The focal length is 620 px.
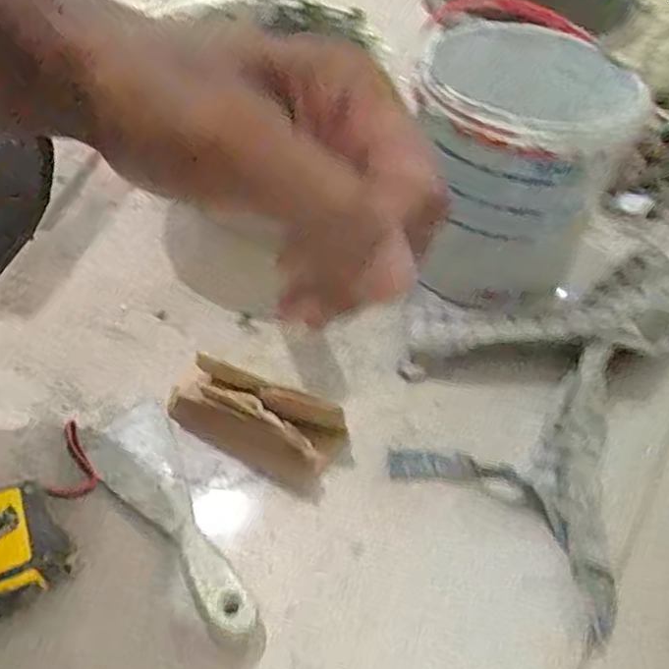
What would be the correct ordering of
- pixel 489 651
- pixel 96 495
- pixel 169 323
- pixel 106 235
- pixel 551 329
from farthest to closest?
pixel 106 235 → pixel 169 323 → pixel 551 329 → pixel 96 495 → pixel 489 651

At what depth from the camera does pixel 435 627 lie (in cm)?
40.8

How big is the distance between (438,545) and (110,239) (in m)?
0.442

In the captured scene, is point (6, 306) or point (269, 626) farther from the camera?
point (6, 306)

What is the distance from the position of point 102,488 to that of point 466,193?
0.369 meters

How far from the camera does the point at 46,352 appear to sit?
1.819 ft

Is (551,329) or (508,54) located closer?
(551,329)

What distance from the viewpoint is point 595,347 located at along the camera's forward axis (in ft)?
1.662

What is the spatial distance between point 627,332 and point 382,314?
0.685 ft

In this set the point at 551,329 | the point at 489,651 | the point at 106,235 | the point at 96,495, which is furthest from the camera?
the point at 106,235

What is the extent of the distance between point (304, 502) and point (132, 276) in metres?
0.294

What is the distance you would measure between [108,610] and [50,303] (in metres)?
0.300

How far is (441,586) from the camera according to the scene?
0.424 metres

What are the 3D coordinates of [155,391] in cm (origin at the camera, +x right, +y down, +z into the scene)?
(-15.0, 4.8, 52.5)

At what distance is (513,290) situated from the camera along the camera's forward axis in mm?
576

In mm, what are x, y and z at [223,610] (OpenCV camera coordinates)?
(-70, 174, 393)

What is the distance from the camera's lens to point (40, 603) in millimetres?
412

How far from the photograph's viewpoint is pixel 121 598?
41.3 cm

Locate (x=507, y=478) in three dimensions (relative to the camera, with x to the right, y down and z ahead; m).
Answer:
(0.130, 0.108, 0.459)

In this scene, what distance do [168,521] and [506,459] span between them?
0.255 metres

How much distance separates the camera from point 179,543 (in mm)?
433

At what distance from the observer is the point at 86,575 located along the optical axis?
0.422 m

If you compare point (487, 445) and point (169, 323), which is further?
point (169, 323)
